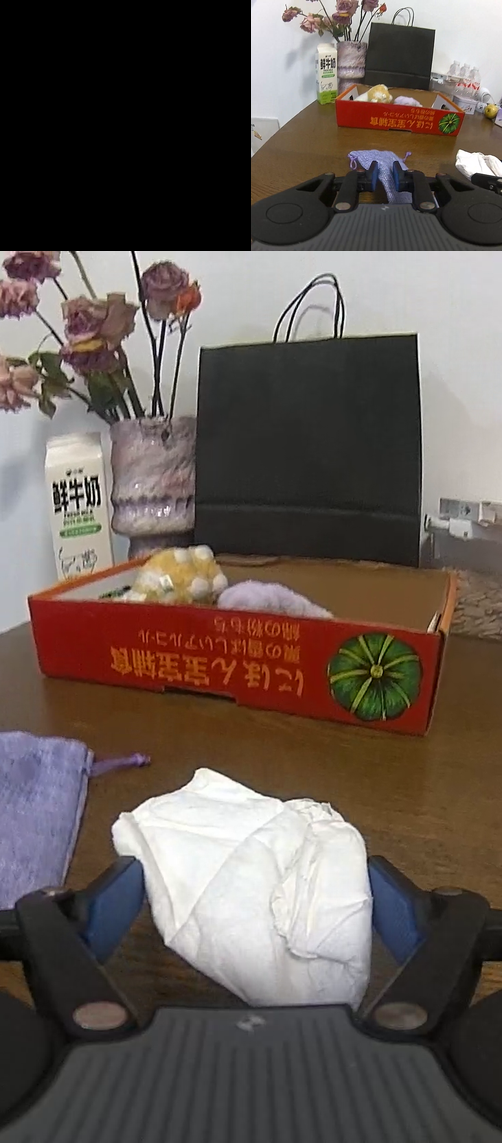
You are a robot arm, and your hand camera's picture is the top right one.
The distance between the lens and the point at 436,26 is 515 millimeters.
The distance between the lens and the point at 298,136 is 311 millimeters.
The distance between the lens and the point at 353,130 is 350 millimeters.
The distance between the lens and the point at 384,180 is 137 millimeters.
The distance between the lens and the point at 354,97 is 495 millimeters.
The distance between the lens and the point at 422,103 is 543 millimeters.
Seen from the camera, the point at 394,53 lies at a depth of 496 millimeters.
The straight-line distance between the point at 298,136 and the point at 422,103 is 450 millimeters.
